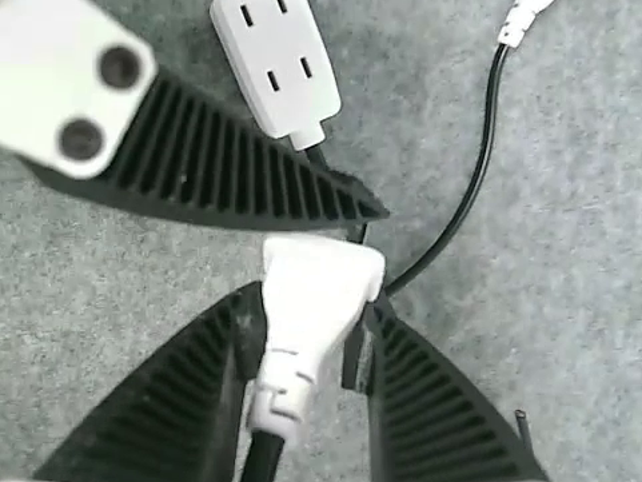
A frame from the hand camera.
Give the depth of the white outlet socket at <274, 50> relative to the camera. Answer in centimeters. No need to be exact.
19cm
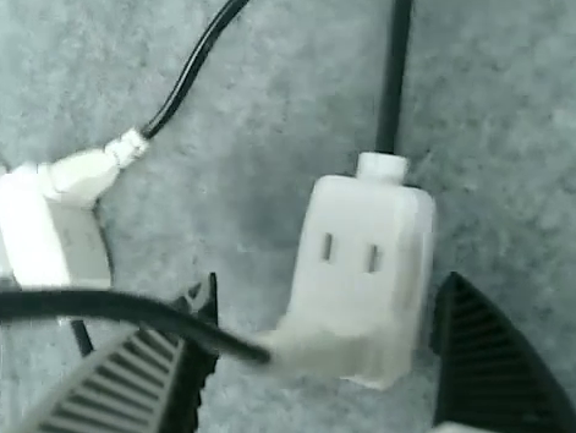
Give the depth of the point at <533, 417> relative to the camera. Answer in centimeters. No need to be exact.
9cm
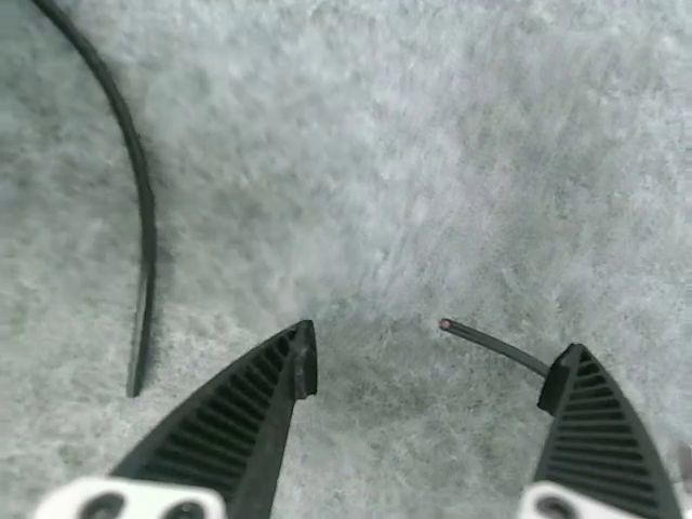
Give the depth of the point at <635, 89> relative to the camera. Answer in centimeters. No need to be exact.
16cm
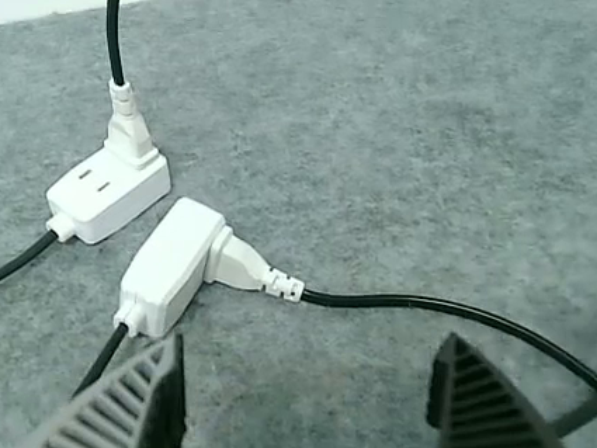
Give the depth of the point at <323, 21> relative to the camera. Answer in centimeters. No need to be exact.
40cm
